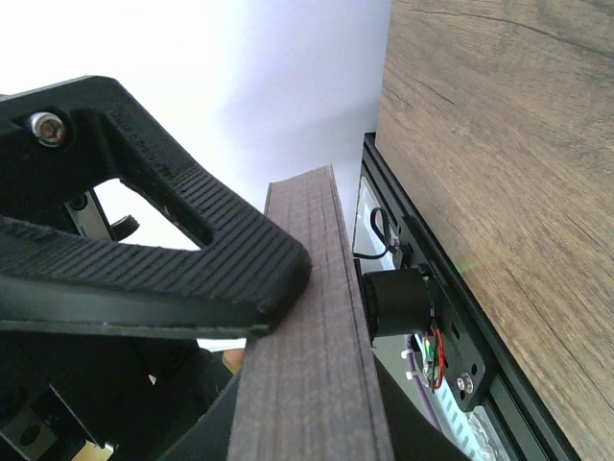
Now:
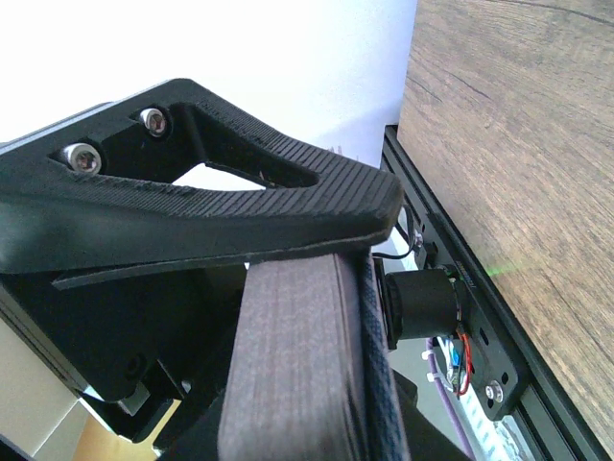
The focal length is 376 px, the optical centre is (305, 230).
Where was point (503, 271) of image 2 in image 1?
[471, 267]
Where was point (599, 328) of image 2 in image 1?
[552, 315]
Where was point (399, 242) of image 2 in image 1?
[377, 242]
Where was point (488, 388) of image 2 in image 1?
[460, 380]
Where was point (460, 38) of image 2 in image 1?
[428, 49]
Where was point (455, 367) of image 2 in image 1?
[430, 362]
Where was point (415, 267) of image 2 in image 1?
[393, 267]
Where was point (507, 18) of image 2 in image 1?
[467, 30]
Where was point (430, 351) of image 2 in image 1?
[408, 351]
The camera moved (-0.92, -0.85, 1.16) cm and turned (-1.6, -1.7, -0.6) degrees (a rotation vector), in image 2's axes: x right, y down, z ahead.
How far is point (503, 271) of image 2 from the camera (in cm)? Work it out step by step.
Match in image 1: (471, 267)
Lens distortion: small
With the camera's turn undone = (471, 267) rotated by (1.6, 1.7, 0.6) degrees = (484, 259)
Shift in x = 484 − 503 = -19 px
Pixels from centre = 484 − 305 = 179 px
Depth = (focal length × move right − pixels from centre × move ahead) / shift = (376 × (-0.92) − 179 × 1.16) / (-19) = (-345.92 − 207.64) / (-19) = -553.56 / (-19) = 29.1 cm
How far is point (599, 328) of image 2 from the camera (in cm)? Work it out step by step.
Match in image 1: (552, 315)
Lens distortion: small
With the camera's turn undone = (552, 315) rotated by (1.6, 1.7, 0.6) degrees = (566, 308)
Shift in x = 566 − 599 = -33 px
Pixels from centre = 566 − 305 = 261 px
Depth = (focal length × move right − pixels from centre × move ahead) / shift = (376 × (-0.92) − 261 × 1.16) / (-33) = (-345.92 − 302.76) / (-33) = -648.68 / (-33) = 19.7 cm
